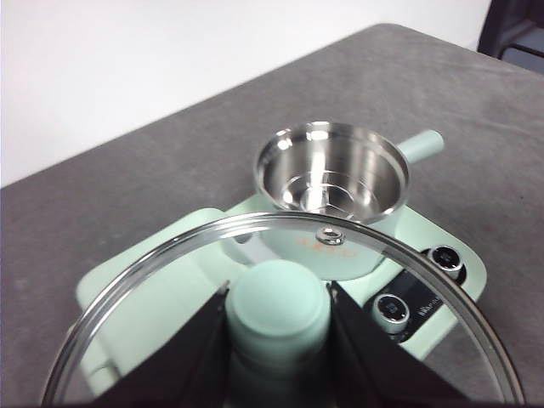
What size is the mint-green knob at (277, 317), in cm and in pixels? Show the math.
Physical span ≈ 3.1 cm
Endpoints: (277, 260), (277, 367)
Apparent span = 367 - 260 = 107 px
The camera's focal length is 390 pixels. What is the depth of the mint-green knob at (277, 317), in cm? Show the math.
Distance from the camera = focal length * physical span / apparent span = 390 * 3.1 / 107 = 11.3 cm
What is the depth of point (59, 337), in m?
0.417
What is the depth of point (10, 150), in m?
0.572
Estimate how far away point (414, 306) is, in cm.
37.0
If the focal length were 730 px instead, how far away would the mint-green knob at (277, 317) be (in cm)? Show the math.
Distance from the camera = focal length * physical span / apparent span = 730 * 3.1 / 107 = 21.1 cm
